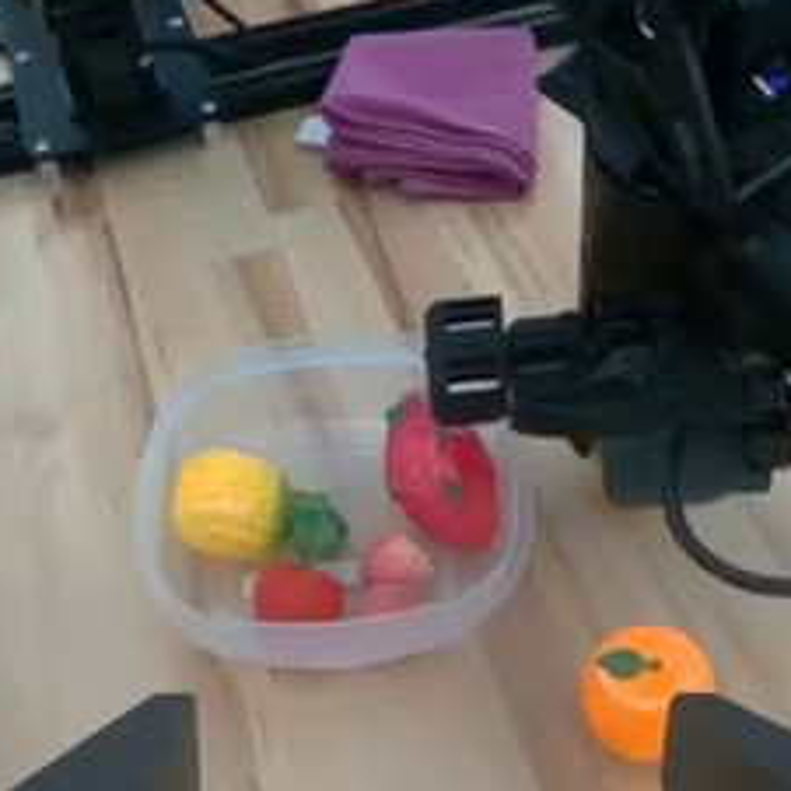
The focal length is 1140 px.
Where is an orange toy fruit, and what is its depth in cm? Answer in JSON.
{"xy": [642, 670], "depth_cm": 44.3}
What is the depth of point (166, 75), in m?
0.732
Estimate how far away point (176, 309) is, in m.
0.645
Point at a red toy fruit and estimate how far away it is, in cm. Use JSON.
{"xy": [299, 596], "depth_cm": 49.9}
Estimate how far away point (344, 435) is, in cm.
58.0
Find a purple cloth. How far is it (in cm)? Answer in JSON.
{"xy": [432, 92], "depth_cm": 68.7}
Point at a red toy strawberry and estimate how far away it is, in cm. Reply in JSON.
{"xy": [439, 470], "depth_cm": 50.5}
